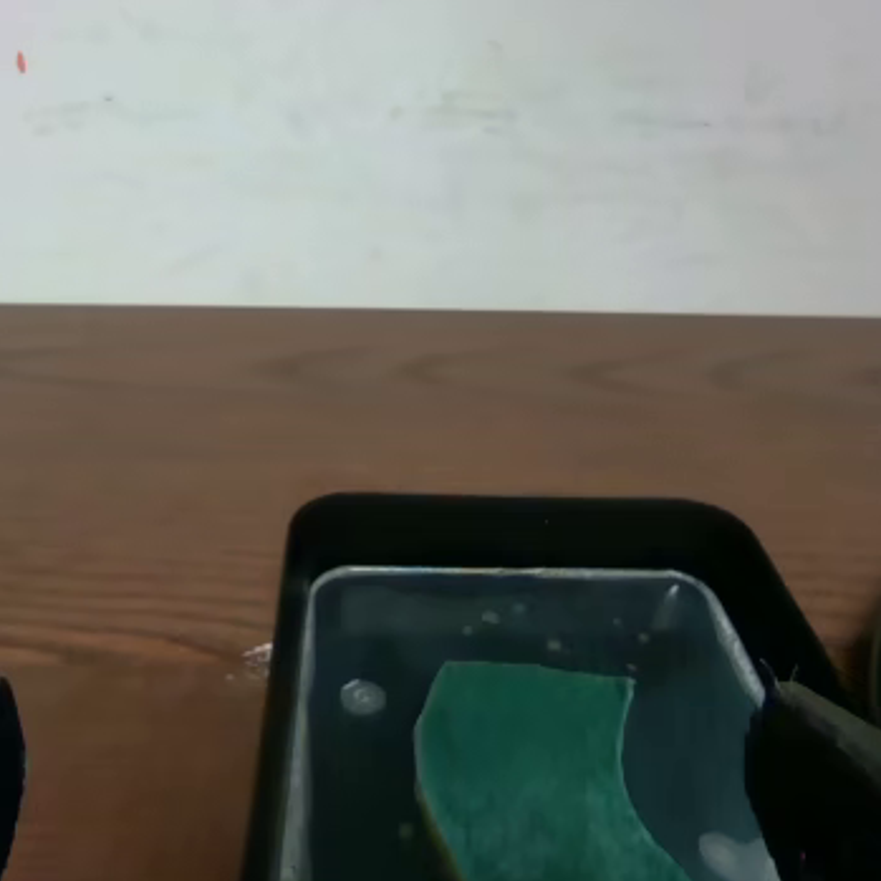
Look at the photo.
The lateral and vertical move bringing the gripper in line with the green sponge is 43 mm right and 126 mm down.
Only counting the approach direction, the green sponge is forward of the fingertip plane by 122 mm.
